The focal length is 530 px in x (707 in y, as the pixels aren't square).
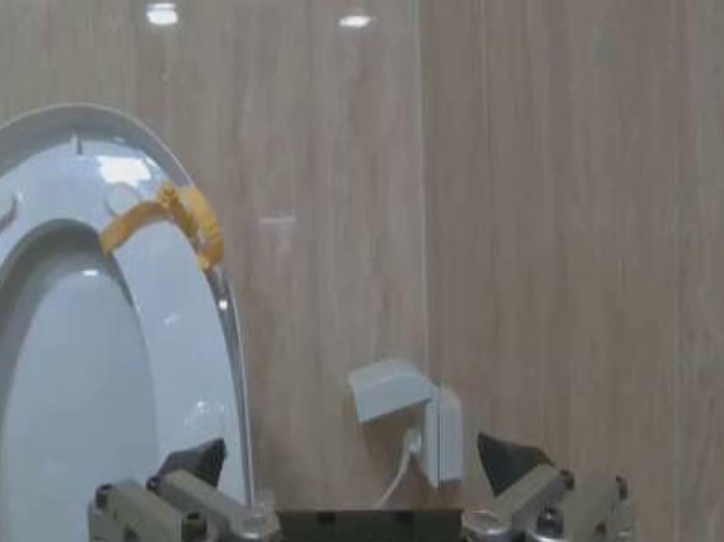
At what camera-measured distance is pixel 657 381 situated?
1.308 feet

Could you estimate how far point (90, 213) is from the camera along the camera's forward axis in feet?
1.759

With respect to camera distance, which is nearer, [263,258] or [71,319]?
[71,319]

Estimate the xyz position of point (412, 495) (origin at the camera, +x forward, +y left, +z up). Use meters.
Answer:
(0.858, -0.081, -0.275)

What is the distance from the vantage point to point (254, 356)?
84.0cm

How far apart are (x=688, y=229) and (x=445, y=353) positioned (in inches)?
18.75

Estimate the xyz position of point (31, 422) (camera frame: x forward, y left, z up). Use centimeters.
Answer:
(52.9, 34.7, -11.9)

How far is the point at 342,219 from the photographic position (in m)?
0.869

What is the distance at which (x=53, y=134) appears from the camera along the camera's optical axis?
566mm

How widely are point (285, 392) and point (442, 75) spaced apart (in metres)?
0.442

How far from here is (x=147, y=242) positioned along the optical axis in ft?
1.747

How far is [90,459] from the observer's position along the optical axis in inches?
21.08

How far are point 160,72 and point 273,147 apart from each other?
0.633 feet

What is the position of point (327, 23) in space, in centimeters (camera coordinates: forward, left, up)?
(86.1, 5.8, 30.0)

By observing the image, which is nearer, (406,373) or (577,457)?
(577,457)

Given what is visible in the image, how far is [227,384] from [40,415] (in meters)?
0.213

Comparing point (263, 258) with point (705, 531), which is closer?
point (705, 531)

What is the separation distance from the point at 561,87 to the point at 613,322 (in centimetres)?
17.6

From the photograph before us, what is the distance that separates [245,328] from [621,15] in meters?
0.607

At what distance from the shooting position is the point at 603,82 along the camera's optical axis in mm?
455

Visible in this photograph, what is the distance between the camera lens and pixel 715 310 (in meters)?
0.351

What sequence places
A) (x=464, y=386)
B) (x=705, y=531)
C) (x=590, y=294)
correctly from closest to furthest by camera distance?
(x=705, y=531)
(x=590, y=294)
(x=464, y=386)

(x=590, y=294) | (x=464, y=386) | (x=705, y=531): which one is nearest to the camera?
(x=705, y=531)
